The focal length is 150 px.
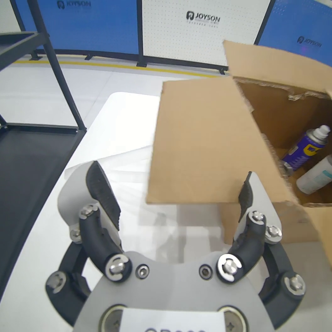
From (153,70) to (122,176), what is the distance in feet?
7.438

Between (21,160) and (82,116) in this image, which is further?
(82,116)

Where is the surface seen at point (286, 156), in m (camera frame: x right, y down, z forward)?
(0.280, -0.022, 0.330)

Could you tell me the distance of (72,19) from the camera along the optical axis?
5.831 ft

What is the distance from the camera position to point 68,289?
0.205ft

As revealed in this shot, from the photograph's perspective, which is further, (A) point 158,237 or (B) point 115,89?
(B) point 115,89

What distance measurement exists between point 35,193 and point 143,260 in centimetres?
59.9

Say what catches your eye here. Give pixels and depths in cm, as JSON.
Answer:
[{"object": "blue spray can", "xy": [308, 146], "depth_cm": 27.6}, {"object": "white spray bottle", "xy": [324, 173], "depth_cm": 24.4}]

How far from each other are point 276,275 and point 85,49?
9.440 ft

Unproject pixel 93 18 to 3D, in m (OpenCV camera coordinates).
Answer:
(-0.916, -1.830, 1.769)

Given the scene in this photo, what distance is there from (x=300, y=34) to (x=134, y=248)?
298.8cm

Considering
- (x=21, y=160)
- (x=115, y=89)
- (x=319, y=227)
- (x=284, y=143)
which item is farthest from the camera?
(x=115, y=89)

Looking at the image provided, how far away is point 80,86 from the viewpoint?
5.728 ft

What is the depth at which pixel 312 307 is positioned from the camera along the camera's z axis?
183mm

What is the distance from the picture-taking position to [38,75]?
174.8 cm

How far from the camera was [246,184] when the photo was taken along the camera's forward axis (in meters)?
0.103

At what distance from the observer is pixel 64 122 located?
1.294 meters

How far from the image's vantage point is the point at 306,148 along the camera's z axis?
27.9 centimetres
